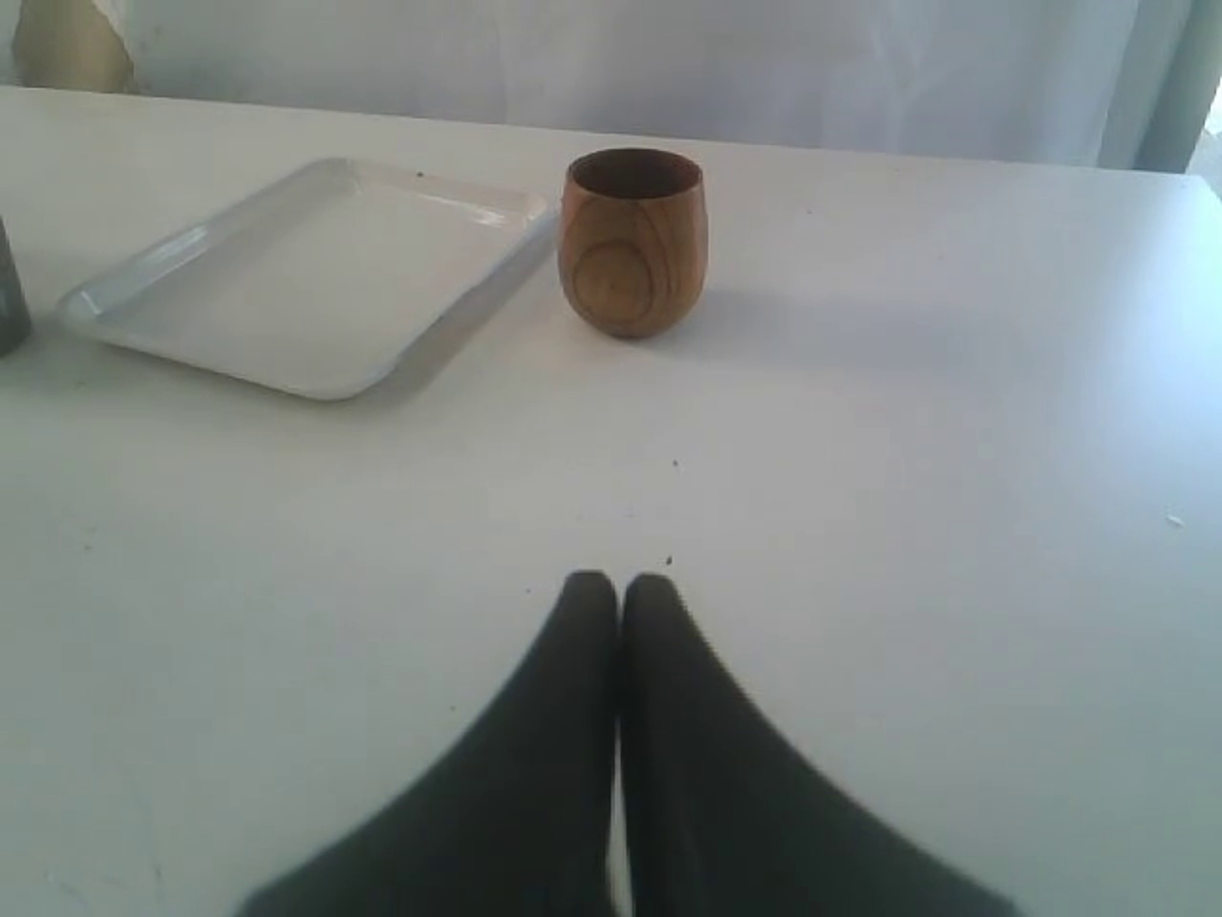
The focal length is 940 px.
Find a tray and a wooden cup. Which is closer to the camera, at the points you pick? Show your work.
Tray: pixel (308, 279), depth ~ 53.1 cm
Wooden cup: pixel (632, 239), depth ~ 44.3 cm
Compare the depths: 44.3 < 53.1
Closer to the camera: wooden cup
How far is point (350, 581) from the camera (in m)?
0.342
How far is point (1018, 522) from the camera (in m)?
0.370
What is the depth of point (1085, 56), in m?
0.693
